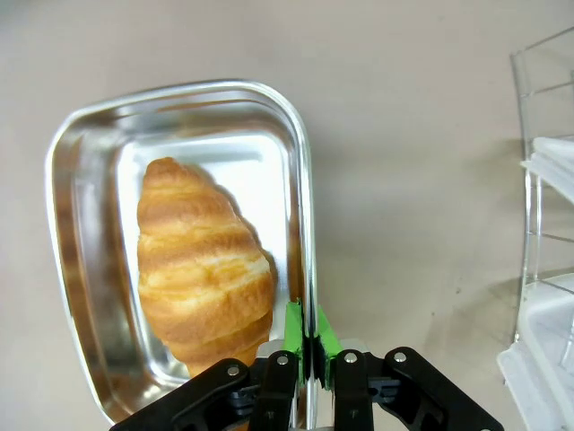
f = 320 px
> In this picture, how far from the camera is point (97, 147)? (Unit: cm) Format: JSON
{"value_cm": 15.2}
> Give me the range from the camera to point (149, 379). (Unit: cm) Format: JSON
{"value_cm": 18.0}
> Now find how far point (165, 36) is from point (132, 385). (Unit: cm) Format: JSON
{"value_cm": 23.6}
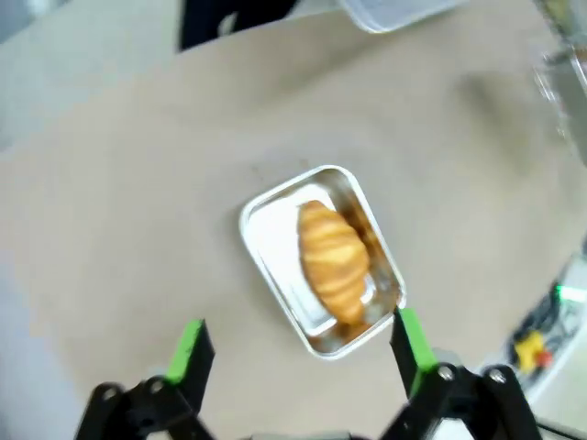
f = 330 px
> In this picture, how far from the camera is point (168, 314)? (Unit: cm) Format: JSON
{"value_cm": 33.8}
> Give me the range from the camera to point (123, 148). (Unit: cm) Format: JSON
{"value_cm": 33.3}
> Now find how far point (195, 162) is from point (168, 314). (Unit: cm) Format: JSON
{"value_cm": 17.1}
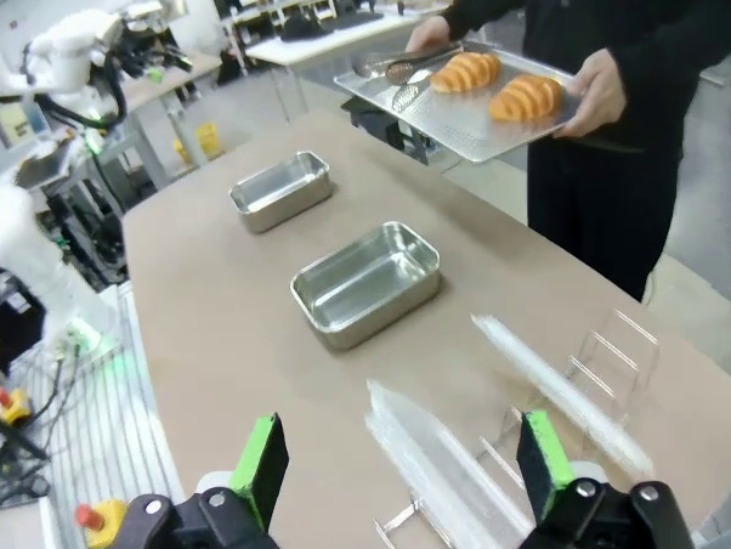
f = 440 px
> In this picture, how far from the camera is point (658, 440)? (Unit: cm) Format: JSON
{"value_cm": 36.4}
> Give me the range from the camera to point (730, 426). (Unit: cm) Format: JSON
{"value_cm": 34.0}
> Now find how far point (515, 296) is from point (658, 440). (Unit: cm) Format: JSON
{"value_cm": 25.9}
